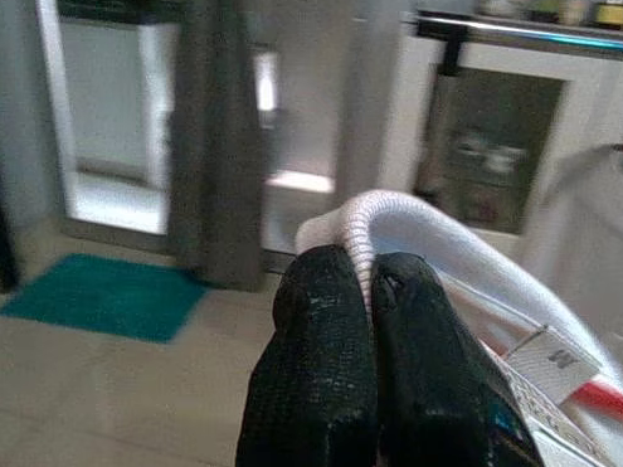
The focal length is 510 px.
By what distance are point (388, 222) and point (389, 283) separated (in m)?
0.028

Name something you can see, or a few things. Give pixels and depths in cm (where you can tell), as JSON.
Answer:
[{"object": "small sewn label", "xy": [550, 365], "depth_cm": 13.1}, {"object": "teal mat", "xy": [105, 296]}]

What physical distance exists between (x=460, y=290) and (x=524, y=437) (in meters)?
0.068

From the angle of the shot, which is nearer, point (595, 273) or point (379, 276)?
point (379, 276)

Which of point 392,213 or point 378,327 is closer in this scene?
point 378,327

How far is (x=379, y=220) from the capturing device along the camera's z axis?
0.341 feet

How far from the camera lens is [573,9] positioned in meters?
1.048

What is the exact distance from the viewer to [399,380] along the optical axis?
0.063 meters

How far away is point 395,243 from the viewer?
0.108 m

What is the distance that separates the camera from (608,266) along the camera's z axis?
0.561 meters

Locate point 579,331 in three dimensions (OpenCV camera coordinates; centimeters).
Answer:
(7.2, 2.6, 13.7)

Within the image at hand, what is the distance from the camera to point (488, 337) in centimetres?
13.1

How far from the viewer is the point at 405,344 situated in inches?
2.65

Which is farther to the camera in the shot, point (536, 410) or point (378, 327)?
point (536, 410)

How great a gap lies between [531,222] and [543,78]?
1.111 ft

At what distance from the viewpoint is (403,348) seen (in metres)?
0.067

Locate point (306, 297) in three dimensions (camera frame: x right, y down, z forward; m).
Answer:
(-0.001, 0.009, 0.072)
